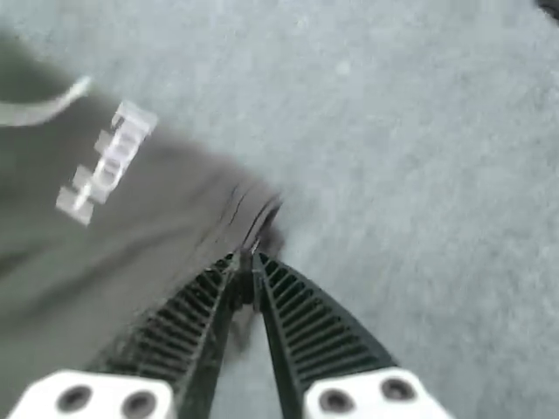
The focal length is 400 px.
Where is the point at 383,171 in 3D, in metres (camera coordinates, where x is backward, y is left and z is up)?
(-0.218, -0.060, 0.019)

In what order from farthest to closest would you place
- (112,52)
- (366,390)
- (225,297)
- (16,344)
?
(112,52), (16,344), (225,297), (366,390)

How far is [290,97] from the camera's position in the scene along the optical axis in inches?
8.52

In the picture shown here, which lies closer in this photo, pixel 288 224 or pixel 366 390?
pixel 366 390

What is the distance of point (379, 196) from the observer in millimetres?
216

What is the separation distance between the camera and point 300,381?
0.268 feet

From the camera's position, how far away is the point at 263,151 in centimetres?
21.2

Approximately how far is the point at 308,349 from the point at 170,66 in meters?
0.173

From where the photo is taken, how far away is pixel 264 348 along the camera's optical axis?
0.661 feet

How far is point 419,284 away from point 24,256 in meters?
0.198

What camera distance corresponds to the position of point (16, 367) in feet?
0.596

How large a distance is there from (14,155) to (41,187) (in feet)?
0.064

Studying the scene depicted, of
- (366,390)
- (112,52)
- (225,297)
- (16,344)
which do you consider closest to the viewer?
(366,390)

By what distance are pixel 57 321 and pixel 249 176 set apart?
0.374 feet

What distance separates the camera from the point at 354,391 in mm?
76

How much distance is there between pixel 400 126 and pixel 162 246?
0.144 meters

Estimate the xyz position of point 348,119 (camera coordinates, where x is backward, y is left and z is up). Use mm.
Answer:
(-219, -41, 48)

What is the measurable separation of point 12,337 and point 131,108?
0.122 m

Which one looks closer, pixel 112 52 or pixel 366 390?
pixel 366 390

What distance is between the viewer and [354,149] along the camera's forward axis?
0.217 metres

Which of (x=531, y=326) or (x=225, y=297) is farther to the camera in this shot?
(x=531, y=326)

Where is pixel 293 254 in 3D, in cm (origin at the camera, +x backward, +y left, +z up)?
(-20.8, -1.0, -2.6)

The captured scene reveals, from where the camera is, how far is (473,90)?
9.02 inches
